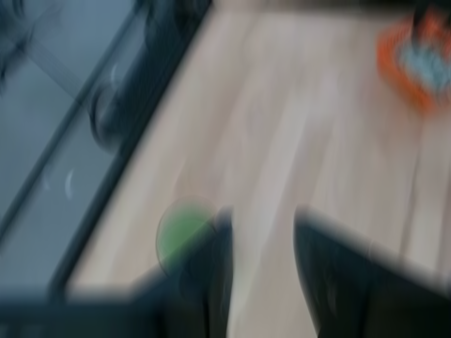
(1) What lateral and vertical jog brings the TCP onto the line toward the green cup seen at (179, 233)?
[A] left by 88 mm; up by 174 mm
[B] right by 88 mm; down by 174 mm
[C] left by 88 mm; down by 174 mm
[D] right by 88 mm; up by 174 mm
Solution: [C] left by 88 mm; down by 174 mm
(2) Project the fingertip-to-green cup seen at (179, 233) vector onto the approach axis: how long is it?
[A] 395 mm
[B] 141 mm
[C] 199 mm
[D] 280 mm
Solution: [D] 280 mm
